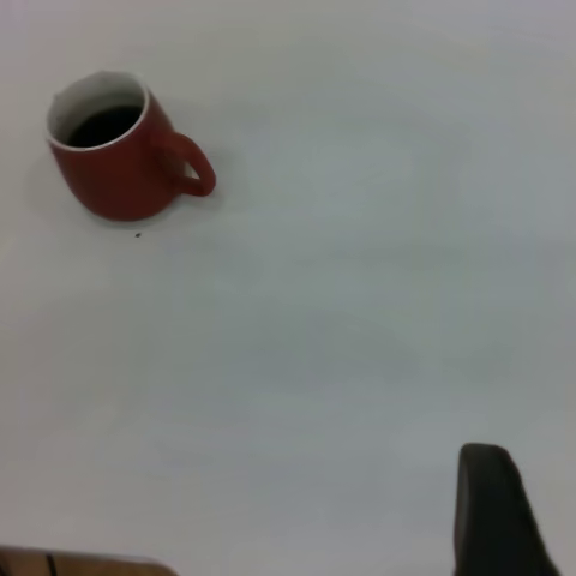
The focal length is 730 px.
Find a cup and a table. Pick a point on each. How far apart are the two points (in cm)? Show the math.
Cup: pixel (119, 162), depth ≈ 53.6 cm
Table: pixel (431, 277), depth ≈ 54.7 cm
Difference across the image ≈ 24.5 cm
Depth difference = 54.7 - 53.6 = 1.1 cm
Distance = √(difference across the image² + depth difference²) = √(24.5² + 1.1²) = 24.5 cm
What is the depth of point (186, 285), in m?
0.561
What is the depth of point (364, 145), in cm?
61.6
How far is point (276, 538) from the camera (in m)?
0.461
